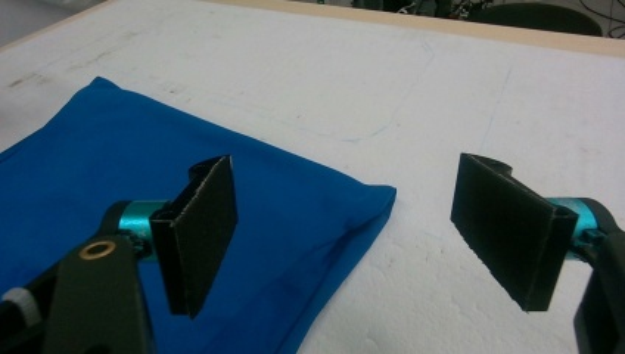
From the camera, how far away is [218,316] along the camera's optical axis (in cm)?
17.1

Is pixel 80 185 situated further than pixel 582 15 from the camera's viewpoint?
No

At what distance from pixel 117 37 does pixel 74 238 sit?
37.1 centimetres

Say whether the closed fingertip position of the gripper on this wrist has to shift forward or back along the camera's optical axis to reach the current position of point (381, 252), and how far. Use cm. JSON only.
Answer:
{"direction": "forward", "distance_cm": 7.6}

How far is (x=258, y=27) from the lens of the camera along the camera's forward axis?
426 mm

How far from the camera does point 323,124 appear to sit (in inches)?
10.76

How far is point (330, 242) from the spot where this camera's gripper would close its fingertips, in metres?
0.084

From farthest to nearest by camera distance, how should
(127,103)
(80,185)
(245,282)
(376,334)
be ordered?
1. (127,103)
2. (80,185)
3. (245,282)
4. (376,334)

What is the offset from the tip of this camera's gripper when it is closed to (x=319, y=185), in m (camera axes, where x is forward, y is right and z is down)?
(0.107, -0.004, -0.001)

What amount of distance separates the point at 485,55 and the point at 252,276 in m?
0.297

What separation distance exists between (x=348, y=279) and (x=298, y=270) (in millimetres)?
29

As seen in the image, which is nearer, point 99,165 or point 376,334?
point 376,334

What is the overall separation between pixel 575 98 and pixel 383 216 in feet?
0.641

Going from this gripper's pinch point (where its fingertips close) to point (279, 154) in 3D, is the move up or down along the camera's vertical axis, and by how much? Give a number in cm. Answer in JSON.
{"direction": "up", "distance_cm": 2.4}

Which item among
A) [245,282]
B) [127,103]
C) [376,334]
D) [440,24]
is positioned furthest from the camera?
[440,24]

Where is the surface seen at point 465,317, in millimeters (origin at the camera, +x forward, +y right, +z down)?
(159, 76, 71)

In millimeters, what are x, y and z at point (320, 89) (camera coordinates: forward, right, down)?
(309, 8, -84)

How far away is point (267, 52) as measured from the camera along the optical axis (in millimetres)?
374

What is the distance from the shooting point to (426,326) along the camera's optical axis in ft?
0.521

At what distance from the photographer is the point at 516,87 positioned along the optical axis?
272mm

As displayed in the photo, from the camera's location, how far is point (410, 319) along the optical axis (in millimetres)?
162

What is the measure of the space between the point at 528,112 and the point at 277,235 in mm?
216

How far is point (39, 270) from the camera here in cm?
20.7

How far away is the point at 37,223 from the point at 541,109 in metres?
0.394

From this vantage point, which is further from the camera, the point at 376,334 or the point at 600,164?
the point at 600,164

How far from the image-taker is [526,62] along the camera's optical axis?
294 mm

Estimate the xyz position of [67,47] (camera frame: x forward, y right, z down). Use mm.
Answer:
(469, -362, -190)
